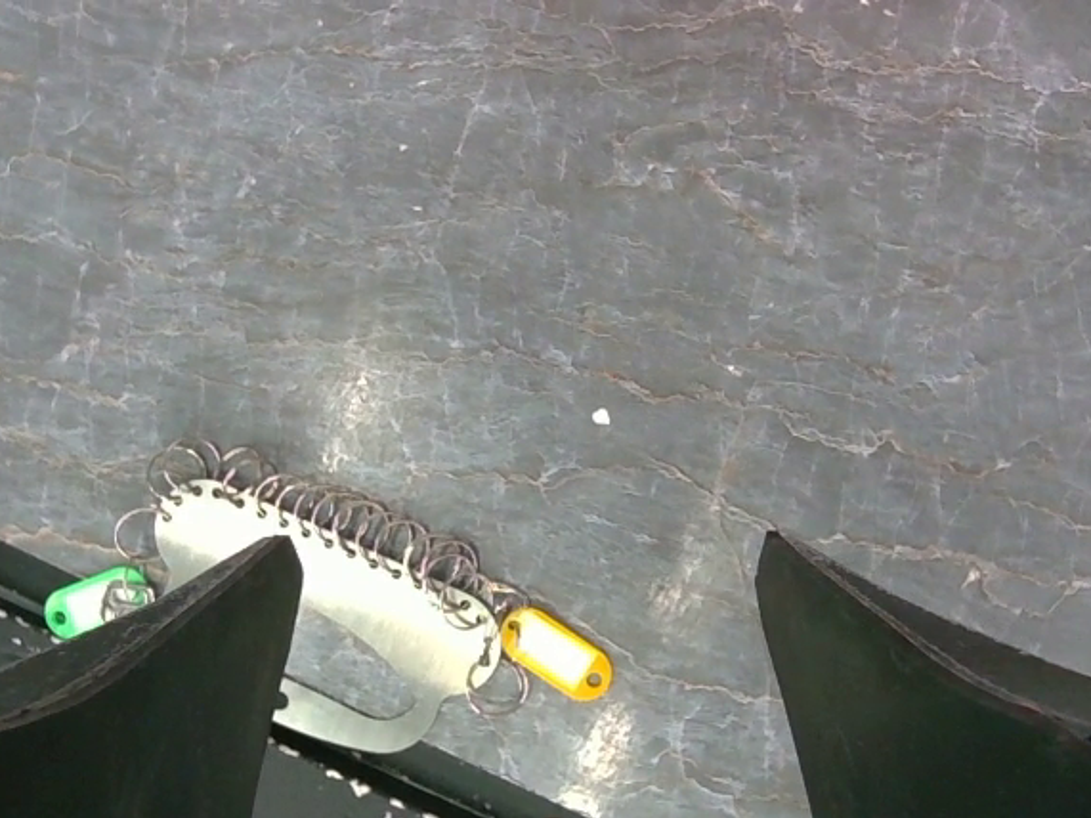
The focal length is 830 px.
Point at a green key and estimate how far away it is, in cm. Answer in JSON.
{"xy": [94, 601], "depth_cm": 34.3}
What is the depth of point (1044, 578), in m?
0.320
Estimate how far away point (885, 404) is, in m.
0.323
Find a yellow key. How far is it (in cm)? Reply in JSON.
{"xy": [556, 654], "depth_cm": 32.8}
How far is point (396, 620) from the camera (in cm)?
33.4
